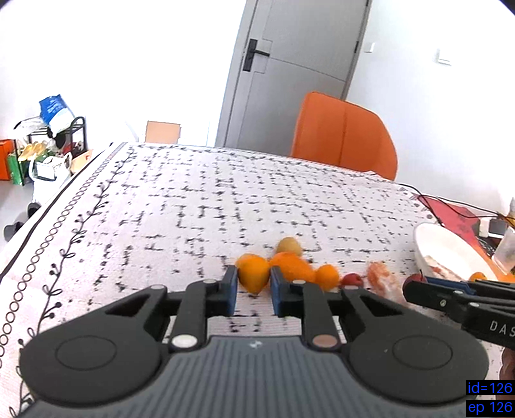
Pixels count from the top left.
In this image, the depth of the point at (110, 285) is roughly 16.1 cm.
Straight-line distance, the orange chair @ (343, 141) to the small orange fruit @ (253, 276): 78.3 cm.
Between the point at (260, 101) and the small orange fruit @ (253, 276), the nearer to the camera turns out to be the small orange fruit @ (253, 276).
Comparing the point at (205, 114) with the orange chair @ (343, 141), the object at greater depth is the point at (205, 114).
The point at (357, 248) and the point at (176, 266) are 21.5 cm apart.
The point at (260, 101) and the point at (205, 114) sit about 38.3 cm from each other.
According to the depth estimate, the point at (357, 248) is 28.2 cm from the camera.
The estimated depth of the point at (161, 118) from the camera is 144.2 cm.
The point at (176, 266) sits 19.7 cm from the camera.
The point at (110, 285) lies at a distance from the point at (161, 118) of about 155.2 cm.
